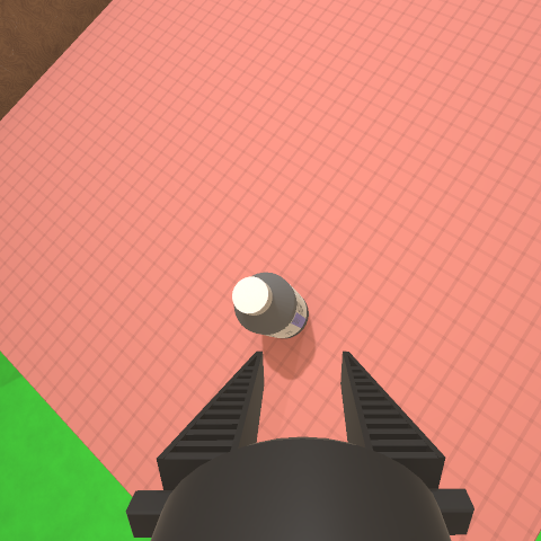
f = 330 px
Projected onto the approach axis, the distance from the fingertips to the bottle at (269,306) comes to 5.0 inches.
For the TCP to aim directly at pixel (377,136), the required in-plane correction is 3.8 inches right and 3.7 inches up.
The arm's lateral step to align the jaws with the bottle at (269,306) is 1.1 inches left.
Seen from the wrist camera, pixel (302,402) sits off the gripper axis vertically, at 6.9 inches down.
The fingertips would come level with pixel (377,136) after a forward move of 13.5 inches.
